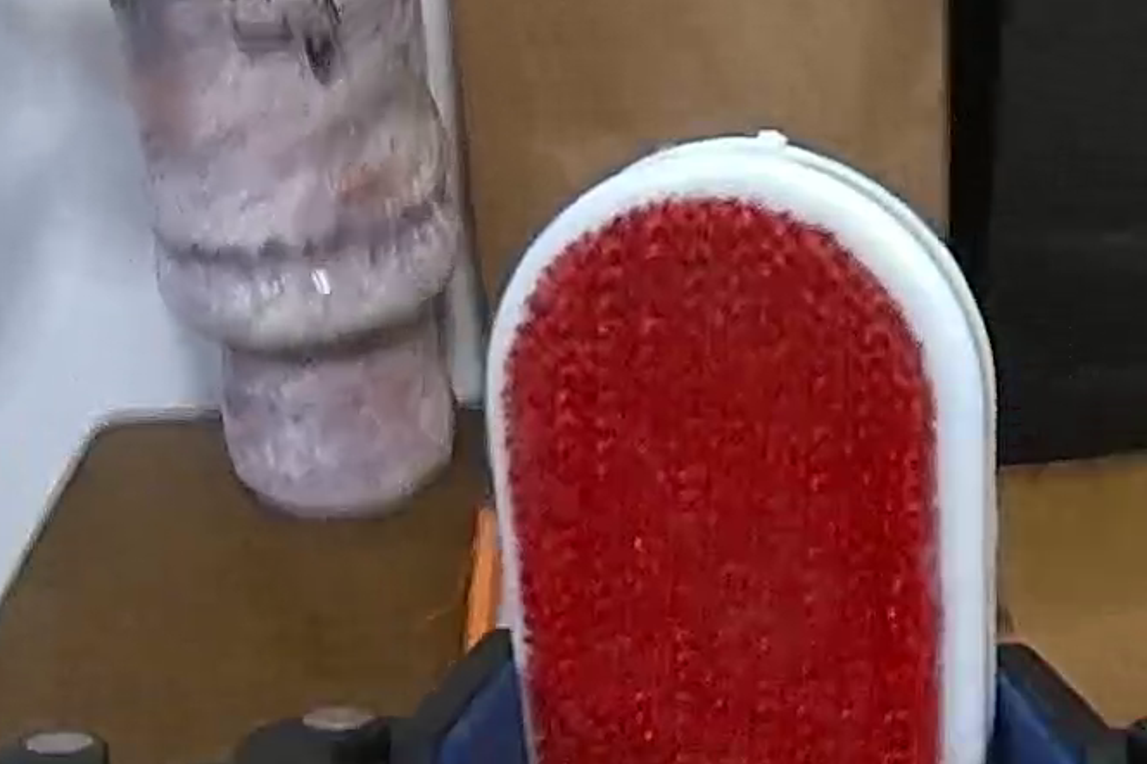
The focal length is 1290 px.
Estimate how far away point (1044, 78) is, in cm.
48.8
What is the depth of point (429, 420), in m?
0.57
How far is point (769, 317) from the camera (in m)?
0.11
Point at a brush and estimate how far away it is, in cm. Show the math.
Location: (748, 597)
Edge pixels: (501, 580), (995, 572)
Apparent span = √((995 - 501)² + (580 - 572)²) = 494 px
True span ≈ 4.7 cm
Distance = focal length × true span / apparent span = 1290 × 4.7 / 494 = 12.3 cm
